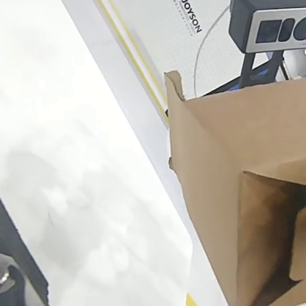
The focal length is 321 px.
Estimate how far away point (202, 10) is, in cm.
261.7
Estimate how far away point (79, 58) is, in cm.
54.4
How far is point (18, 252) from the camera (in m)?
0.09
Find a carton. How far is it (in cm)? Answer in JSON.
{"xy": [303, 145], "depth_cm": 11.4}
